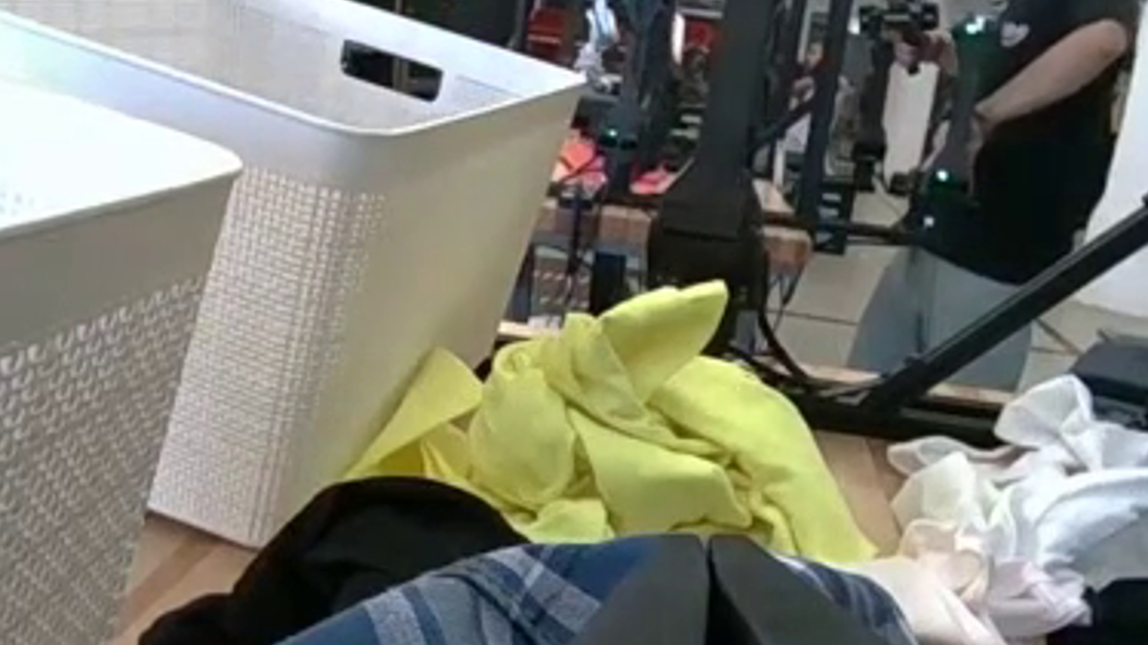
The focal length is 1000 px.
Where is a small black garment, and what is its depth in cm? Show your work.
Pixel: (379, 529)
Endpoints: (138, 639), (474, 494)
Span in pixels = sqrt((474 - 138)^2 + (639 - 494)^2) = 366 px
Physical span: about 14.1 cm
Depth = focal length * physical span / span in pixels = 1000 * 14.1 / 366 = 38.5 cm
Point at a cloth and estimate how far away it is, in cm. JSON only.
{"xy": [618, 437], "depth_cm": 47.4}
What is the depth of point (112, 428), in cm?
22.5
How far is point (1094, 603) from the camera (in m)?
0.488
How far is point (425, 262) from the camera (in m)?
0.505
